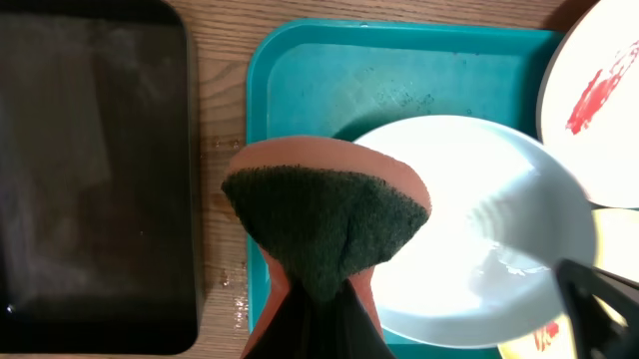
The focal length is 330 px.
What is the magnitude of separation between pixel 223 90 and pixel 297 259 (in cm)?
20.3

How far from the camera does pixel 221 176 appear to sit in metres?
0.275

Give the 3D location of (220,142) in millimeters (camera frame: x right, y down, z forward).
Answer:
(-84, -32, 269)

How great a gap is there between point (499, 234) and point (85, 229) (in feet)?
1.152

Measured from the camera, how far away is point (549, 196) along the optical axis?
0.231 m

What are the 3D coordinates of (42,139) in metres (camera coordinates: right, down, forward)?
(-0.226, -0.034, 0.260)

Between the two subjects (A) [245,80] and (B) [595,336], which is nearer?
(B) [595,336]

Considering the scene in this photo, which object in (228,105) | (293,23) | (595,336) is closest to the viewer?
(595,336)

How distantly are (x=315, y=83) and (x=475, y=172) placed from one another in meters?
0.144

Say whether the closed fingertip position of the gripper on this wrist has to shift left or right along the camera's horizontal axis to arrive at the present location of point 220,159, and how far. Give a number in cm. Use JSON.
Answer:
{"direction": "left", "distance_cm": 8.4}

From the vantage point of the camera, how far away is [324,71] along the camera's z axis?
25.9cm

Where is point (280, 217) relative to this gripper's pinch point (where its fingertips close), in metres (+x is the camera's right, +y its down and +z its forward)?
(-0.012, -0.022, 0.005)

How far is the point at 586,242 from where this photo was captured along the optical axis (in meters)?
0.216

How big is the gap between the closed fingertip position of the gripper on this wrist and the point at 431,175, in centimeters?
18.7

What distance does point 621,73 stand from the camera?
0.252 meters

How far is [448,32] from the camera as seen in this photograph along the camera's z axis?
0.800 feet

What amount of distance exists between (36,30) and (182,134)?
127 millimetres

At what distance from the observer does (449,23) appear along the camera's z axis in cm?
25.5

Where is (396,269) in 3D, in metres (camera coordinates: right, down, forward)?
(0.064, 0.076, 0.277)

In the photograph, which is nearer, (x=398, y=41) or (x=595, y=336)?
(x=595, y=336)

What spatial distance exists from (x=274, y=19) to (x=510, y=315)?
0.976 ft

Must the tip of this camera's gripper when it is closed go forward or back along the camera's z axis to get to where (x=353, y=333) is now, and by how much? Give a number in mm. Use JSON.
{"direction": "back", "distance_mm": 32}

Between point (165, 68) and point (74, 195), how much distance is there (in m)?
0.135

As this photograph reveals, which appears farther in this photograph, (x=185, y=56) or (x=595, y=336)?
(x=185, y=56)

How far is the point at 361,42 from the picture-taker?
0.252 meters

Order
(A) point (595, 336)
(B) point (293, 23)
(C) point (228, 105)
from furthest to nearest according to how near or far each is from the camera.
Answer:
(C) point (228, 105), (B) point (293, 23), (A) point (595, 336)

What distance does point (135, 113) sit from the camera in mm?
259
